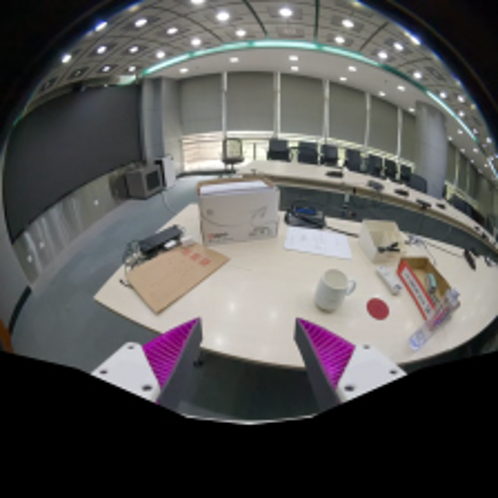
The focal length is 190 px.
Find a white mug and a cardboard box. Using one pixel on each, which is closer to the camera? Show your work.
White mug: pixel (332, 296), depth ~ 48.1 cm
Cardboard box: pixel (232, 210), depth ~ 73.2 cm
Comparison: 48.1 < 73.2
Answer: white mug
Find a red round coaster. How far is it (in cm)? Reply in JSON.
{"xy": [376, 307], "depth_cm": 51.1}
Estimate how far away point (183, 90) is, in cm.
370.4
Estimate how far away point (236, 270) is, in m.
0.680
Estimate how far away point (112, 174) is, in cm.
290.9
